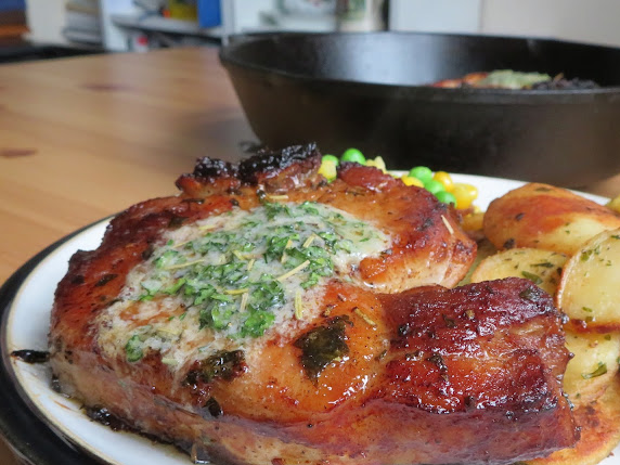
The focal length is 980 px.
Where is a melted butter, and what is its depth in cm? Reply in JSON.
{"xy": [234, 281], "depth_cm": 26.9}
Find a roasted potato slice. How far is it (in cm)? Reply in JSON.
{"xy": [546, 219], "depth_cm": 32.8}
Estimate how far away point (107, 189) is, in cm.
47.7
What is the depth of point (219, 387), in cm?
24.8
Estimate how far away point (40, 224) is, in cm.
42.6
